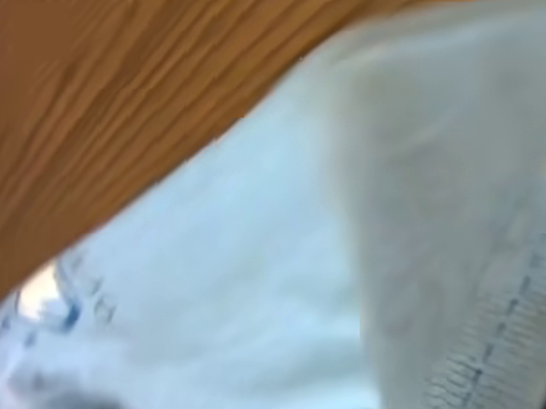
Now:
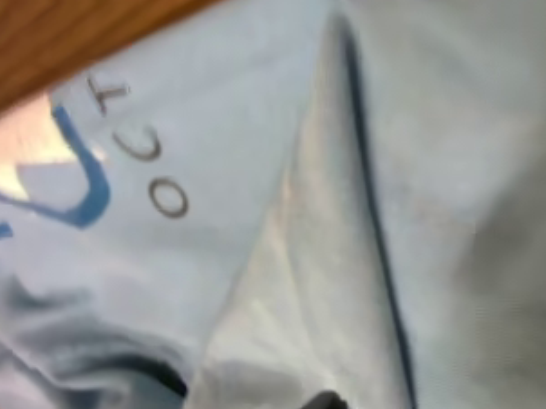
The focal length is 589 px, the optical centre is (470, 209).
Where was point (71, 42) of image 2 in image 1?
[64, 239]
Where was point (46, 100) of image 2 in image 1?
[51, 268]
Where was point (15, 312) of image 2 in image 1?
[38, 391]
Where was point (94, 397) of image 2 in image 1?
out of view
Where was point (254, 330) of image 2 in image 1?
[140, 374]
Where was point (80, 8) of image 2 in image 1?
[67, 223]
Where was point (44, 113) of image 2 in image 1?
[50, 274]
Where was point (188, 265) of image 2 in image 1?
[115, 346]
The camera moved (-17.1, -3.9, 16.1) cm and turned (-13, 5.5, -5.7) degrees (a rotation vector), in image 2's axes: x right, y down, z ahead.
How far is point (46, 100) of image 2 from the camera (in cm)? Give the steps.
Match in image 1: (51, 268)
Lens distortion: too large to triangulate
Depth by eye ≈ 18.4 cm
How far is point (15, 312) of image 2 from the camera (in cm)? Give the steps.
Match in image 1: (38, 391)
Lens distortion: too large to triangulate
Depth by eye ≈ 24.4 cm
